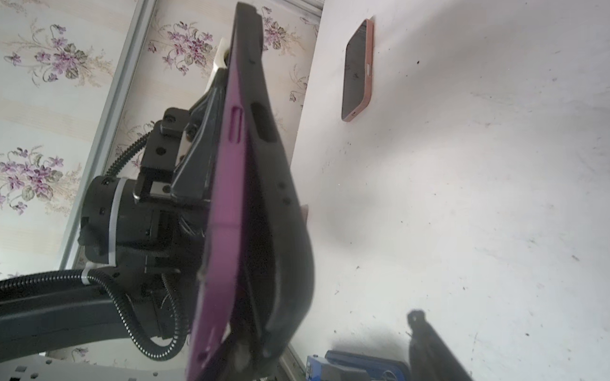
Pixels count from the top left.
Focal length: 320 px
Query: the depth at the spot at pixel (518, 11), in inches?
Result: 9.0 inches
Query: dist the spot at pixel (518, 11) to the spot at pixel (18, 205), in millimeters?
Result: 844 millimeters
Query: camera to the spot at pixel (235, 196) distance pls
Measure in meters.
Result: 0.083 meters
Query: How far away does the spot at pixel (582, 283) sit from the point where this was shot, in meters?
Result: 0.167 meters
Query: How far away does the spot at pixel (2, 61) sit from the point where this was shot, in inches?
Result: 25.0 inches
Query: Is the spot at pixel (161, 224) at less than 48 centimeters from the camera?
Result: yep
